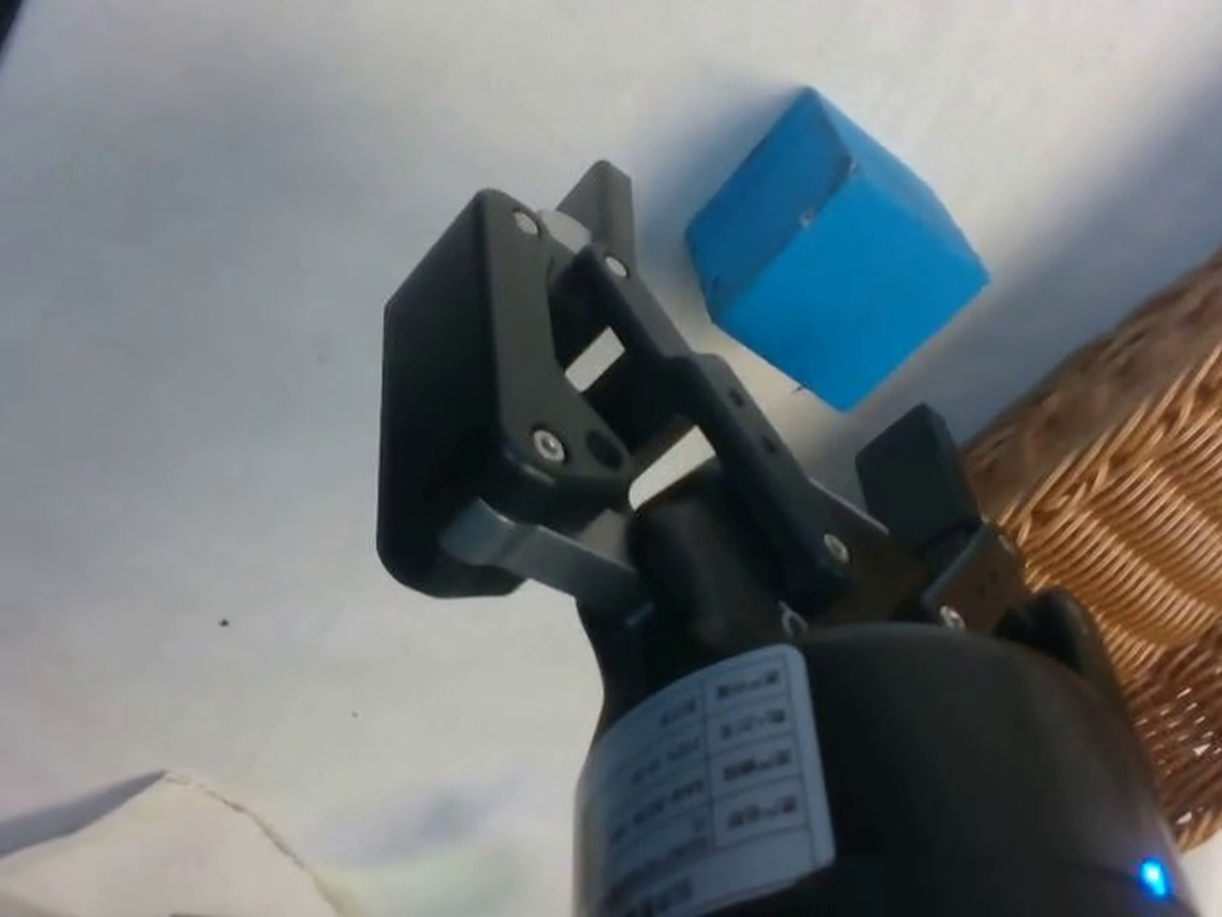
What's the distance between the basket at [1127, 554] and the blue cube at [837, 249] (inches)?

7.5

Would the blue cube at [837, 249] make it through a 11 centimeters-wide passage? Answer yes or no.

yes

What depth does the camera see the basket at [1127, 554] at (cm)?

39.7

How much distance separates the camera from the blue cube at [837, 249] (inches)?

10.8

